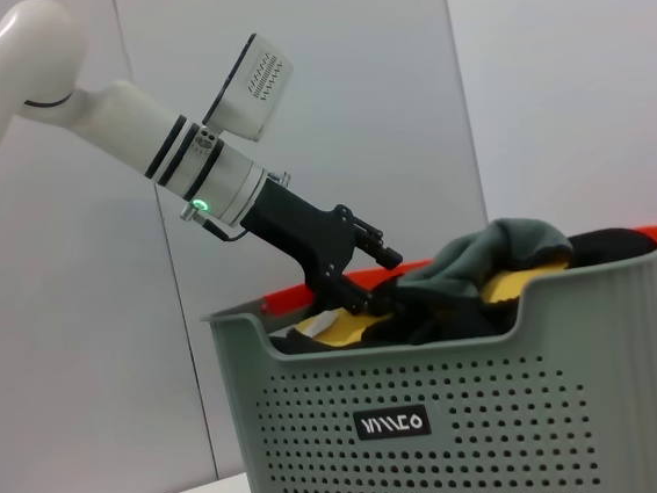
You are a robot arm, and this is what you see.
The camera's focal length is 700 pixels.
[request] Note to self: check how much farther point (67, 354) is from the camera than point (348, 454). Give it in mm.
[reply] 202
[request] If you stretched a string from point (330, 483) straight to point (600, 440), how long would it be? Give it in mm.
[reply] 194
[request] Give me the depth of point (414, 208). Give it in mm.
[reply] 835
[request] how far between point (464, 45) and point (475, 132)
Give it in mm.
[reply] 101
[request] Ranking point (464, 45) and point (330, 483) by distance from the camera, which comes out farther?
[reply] point (464, 45)
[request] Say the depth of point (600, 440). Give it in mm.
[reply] 435
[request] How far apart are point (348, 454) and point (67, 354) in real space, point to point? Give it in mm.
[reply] 345
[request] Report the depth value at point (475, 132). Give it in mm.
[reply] 851
